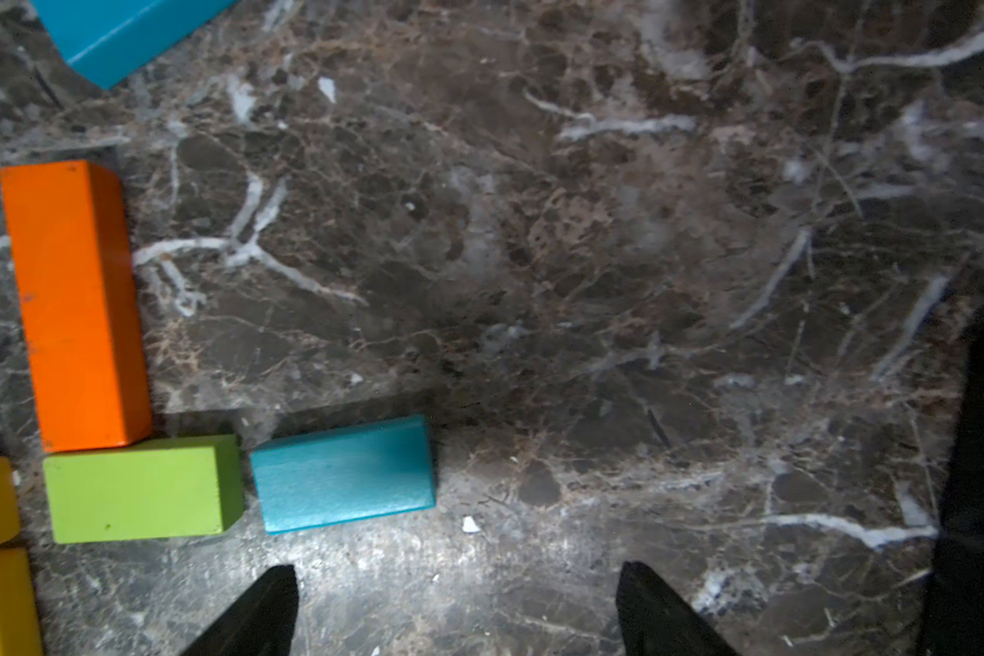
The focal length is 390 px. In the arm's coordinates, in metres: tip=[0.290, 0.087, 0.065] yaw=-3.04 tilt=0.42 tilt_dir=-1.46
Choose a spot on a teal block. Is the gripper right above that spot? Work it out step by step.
Teal block: pixel (350, 474)
Going straight down, the gripper lands at: (454, 493)
Gap right in the picture ≈ -0.036 m
Gap up in the picture ≈ 0.012 m
Picture right, in the arm's axes = (cos(yaw), sin(yaw)) = (cos(-3.04), sin(-3.04)) = (-0.995, -0.101)
Picture up, in the arm's axes = (-sin(yaw), cos(yaw)) = (0.101, -0.995)
Move = gap right * picture right + gap up * picture up = -0.036 * (-0.995, -0.101) + 0.012 * (0.101, -0.995) = (0.037, -0.008) m
Goal = tip + move = (0.290, 0.087) + (0.037, -0.008) = (0.327, 0.079) m
Length of the move = sqrt(0.037^2 + (-0.008)^2) = 0.038 m
Lined up (within 0.02 m)? 0.038 >= 0.02, so no
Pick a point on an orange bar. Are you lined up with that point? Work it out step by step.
Orange bar: pixel (63, 199)
Going straight down, the gripper lands at: (454, 493)
Gap right in the picture ≈ -0.129 m
Gap up in the picture ≈ 0.097 m
Picture right, in the arm's axes = (cos(yaw), sin(yaw)) = (cos(-3.04), sin(-3.04)) = (-0.995, -0.101)
Picture up, in the arm's axes = (-sin(yaw), cos(yaw)) = (0.101, -0.995)
Move = gap right * picture right + gap up * picture up = -0.129 * (-0.995, -0.101) + 0.097 * (0.101, -0.995) = (0.138, -0.083) m
Goal = tip + move = (0.290, 0.087) + (0.138, -0.083) = (0.428, 0.004) m
Length of the move = sqrt(0.138^2 + (-0.083)^2) = 0.161 m
Lined up (within 0.02 m)? 0.161 >= 0.02, so no
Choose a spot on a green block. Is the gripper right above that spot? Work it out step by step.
Green block: pixel (160, 488)
Going straight down, the gripper lands at: (454, 493)
Gap right in the picture ≈ -0.102 m
Gap up in the picture ≈ 0.006 m
Picture right, in the arm's axes = (cos(yaw), sin(yaw)) = (cos(-3.04), sin(-3.04)) = (-0.995, -0.101)
Picture up, in the arm's axes = (-sin(yaw), cos(yaw)) = (0.101, -0.995)
Move = gap right * picture right + gap up * picture up = -0.102 * (-0.995, -0.101) + 0.006 * (0.101, -0.995) = (0.102, 0.004) m
Goal = tip + move = (0.290, 0.087) + (0.102, 0.004) = (0.392, 0.091) m
Length of the move = sqrt(0.102^2 + 0.004^2) = 0.102 m
Lined up (within 0.02 m)? 0.102 >= 0.02, so no
